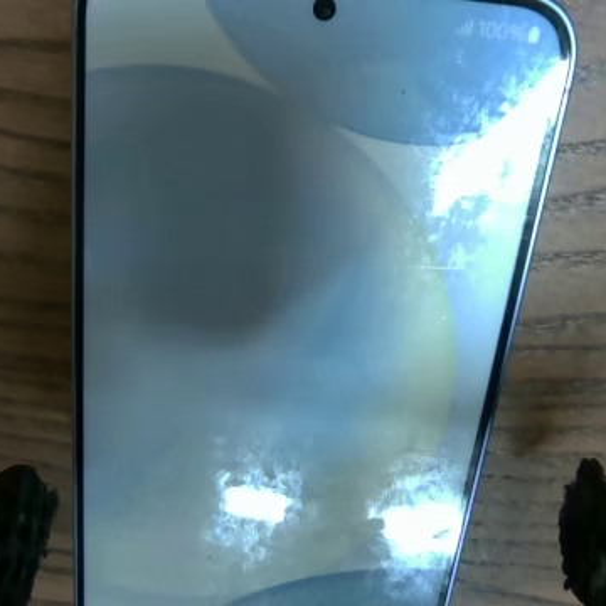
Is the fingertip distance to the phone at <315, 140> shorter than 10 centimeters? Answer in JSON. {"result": true}
